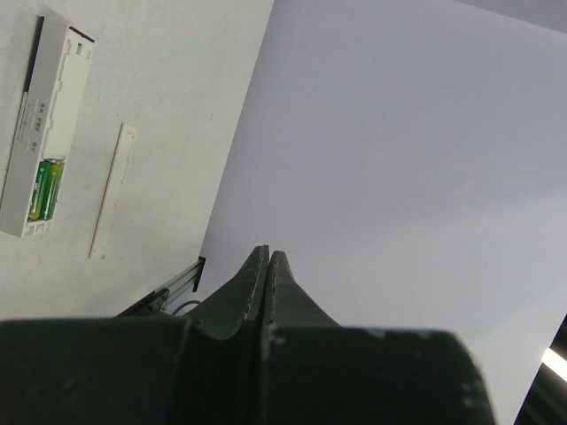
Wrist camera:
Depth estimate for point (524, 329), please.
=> 80.5 centimeters
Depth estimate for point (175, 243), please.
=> 64.1 centimeters
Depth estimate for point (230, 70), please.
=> 62.8 centimeters
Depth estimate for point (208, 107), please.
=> 57.8 centimeters
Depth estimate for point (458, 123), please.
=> 76.6 centimeters
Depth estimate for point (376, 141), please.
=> 79.1 centimeters
